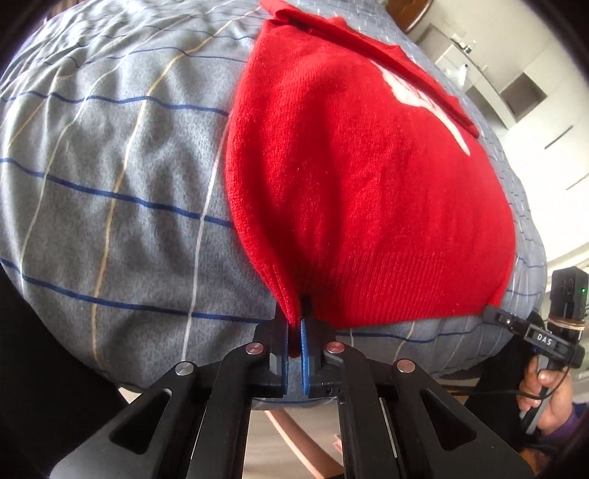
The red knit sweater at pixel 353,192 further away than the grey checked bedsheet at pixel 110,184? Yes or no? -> Yes.
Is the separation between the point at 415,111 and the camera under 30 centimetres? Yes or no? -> Yes.
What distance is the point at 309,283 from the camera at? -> 11.1 centimetres.
